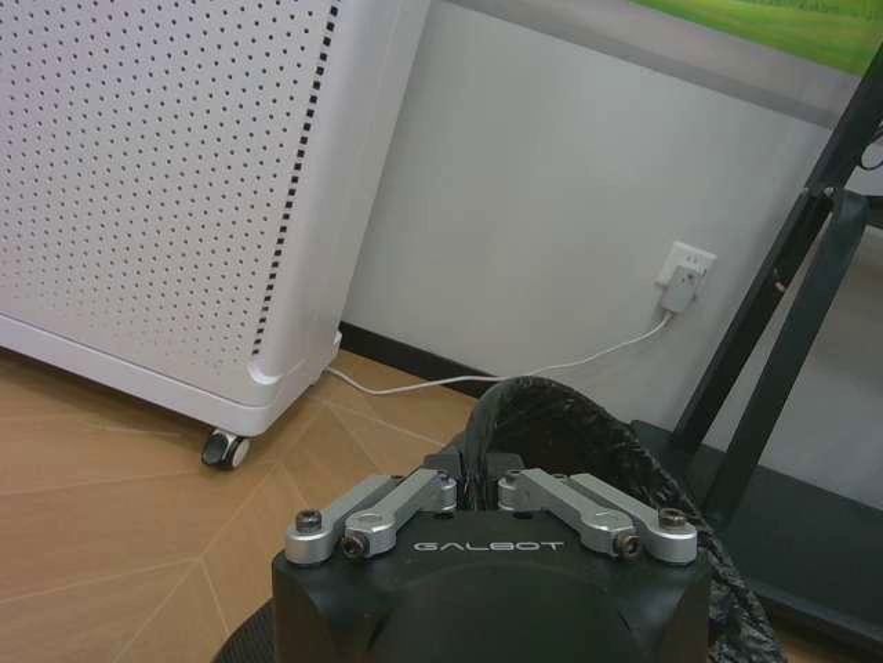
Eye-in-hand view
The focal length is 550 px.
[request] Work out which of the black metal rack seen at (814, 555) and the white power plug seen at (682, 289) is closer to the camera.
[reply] the black metal rack
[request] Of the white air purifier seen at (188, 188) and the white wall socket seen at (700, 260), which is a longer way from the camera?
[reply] the white wall socket
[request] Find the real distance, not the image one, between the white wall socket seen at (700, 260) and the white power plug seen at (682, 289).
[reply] 7 centimeters
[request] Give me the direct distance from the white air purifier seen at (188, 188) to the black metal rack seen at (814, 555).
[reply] 100 centimeters
